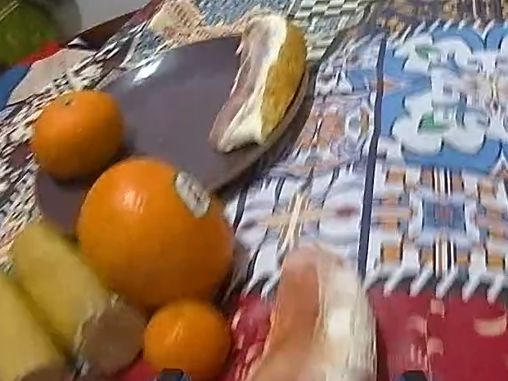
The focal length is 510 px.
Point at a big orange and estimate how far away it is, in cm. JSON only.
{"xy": [150, 231], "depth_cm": 18.4}
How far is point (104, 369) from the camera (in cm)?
20.3
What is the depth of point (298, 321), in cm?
17.3
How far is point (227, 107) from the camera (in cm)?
28.9
